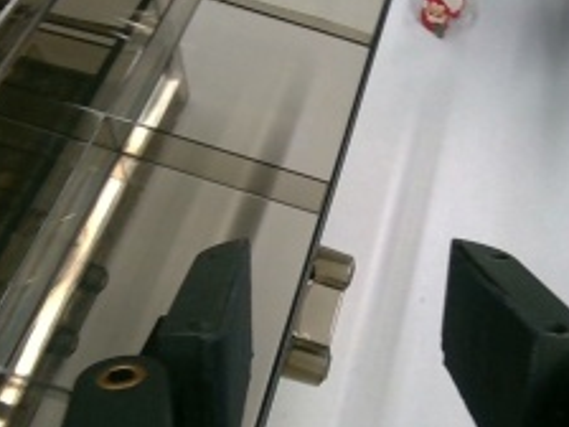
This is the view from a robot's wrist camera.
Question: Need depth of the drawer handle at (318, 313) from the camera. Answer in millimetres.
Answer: roughly 137 mm

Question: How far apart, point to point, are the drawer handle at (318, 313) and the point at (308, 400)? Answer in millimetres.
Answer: roughly 82 mm

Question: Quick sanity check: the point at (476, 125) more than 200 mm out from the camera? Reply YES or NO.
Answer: YES

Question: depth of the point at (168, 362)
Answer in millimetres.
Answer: roughly 73 mm

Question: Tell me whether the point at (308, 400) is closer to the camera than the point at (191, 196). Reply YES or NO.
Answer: YES

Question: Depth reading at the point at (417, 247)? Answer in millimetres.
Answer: roughly 238 mm

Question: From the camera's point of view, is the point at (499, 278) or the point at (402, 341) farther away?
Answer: the point at (402, 341)

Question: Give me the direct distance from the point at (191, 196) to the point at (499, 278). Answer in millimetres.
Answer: roughly 179 mm

